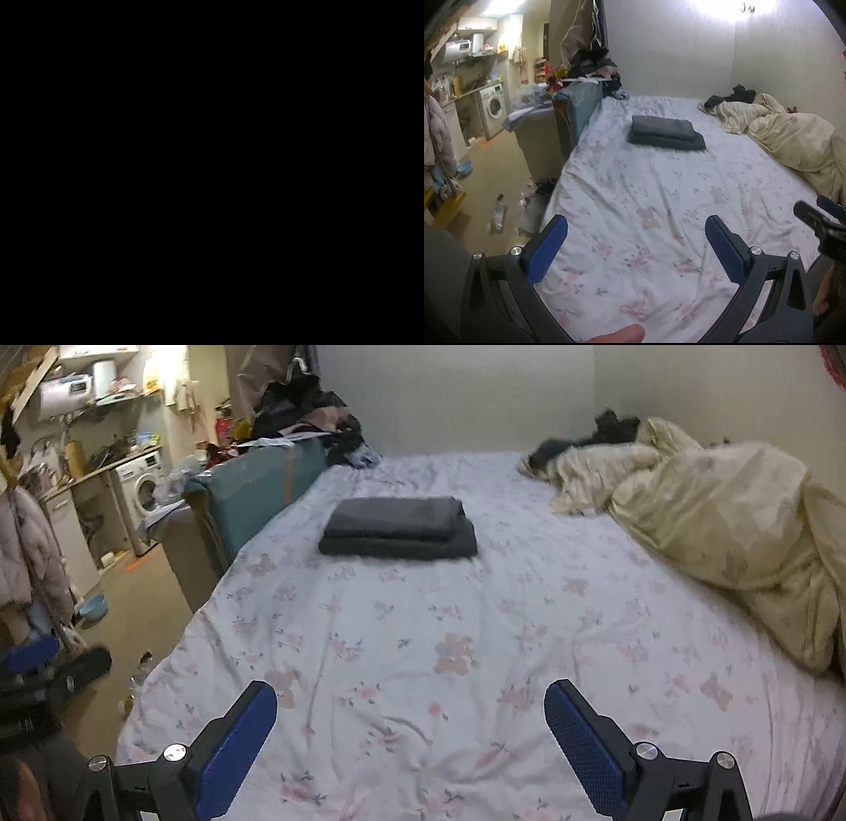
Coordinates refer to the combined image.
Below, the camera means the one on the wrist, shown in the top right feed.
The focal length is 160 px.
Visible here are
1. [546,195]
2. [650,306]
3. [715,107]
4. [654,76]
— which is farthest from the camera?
[654,76]

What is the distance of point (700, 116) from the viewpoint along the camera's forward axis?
1.073 metres

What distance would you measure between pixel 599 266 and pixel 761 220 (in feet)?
1.383

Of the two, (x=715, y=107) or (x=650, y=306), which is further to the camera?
(x=715, y=107)

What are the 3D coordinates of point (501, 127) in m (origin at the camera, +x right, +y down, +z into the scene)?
(-2.254, -0.710, 1.956)

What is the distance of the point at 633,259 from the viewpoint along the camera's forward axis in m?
0.266

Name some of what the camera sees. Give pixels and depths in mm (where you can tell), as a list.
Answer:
- washing machine (492, 107)
- floral bed sheet (648, 198): 405 mm
- crumpled cream duvet (793, 139)
- teal headboard-like panel (577, 108): 536 mm

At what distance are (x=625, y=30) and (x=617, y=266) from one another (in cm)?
184.3

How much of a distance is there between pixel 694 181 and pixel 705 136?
37.1 centimetres

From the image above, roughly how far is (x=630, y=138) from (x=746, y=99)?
118.3 centimetres

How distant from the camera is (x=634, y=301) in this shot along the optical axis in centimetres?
19.9

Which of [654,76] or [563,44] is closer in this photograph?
[563,44]

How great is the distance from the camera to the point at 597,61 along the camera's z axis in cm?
96.6

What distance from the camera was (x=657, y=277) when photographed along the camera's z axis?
0.786ft

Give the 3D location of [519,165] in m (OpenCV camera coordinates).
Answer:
(-1.096, -0.036, 1.242)

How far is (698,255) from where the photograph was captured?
277mm

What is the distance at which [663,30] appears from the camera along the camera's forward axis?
1209 mm

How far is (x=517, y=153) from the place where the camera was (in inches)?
56.06
